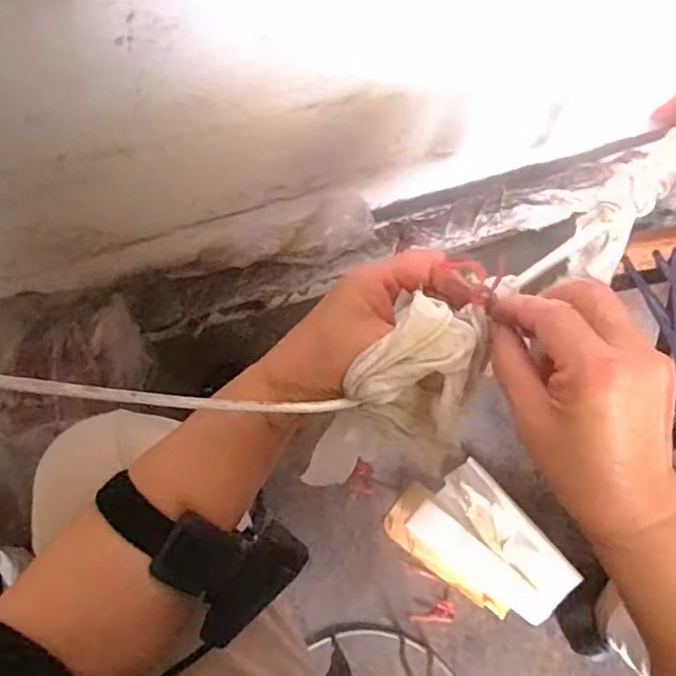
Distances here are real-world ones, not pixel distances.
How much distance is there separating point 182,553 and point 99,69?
0.258 metres

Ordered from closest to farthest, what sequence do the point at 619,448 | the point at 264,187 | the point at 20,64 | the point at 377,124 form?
the point at 619,448 → the point at 20,64 → the point at 377,124 → the point at 264,187

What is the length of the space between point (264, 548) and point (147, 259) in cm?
32.9

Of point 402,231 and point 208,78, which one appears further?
point 402,231

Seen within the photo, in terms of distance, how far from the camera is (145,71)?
342 mm

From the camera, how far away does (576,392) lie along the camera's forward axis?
0.892ft

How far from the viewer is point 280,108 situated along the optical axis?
41.5 centimetres

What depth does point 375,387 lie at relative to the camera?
0.316 meters

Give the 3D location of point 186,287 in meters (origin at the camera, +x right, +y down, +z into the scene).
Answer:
(-0.145, -0.048, 0.604)

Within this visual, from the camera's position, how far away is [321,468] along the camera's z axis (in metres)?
0.385

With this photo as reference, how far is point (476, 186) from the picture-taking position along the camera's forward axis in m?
0.651

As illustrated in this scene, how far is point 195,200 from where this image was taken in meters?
0.514

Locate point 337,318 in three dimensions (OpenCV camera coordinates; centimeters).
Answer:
(-0.1, -1.0, 33.1)

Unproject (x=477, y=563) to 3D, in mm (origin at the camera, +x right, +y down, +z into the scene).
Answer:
(172, 279, 787)

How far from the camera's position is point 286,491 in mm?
807

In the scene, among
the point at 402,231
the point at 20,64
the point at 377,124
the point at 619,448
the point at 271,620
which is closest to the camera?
the point at 619,448

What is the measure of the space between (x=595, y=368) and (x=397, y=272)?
11.4 cm

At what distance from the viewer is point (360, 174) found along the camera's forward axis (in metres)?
0.549

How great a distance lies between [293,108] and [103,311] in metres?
0.279

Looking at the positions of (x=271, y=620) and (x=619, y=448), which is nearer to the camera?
(x=619, y=448)

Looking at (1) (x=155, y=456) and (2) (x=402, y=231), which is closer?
(1) (x=155, y=456)

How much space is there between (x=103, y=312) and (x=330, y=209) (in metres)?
0.230

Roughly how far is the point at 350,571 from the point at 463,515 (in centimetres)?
15.7
